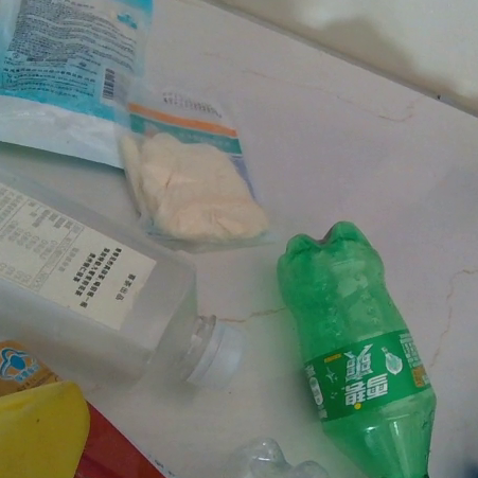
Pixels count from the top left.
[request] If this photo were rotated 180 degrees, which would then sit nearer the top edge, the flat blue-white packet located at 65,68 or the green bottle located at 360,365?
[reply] The green bottle
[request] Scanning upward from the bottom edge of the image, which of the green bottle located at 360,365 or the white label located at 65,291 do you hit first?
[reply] The green bottle
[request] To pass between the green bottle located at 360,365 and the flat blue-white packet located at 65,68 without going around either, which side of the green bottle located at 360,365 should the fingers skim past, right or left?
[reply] Left
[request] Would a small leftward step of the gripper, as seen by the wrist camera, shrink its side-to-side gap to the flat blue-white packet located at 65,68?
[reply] Yes
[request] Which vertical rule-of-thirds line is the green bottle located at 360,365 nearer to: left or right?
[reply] Right
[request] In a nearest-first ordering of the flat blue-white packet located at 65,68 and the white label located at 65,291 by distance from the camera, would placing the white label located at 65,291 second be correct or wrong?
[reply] Wrong
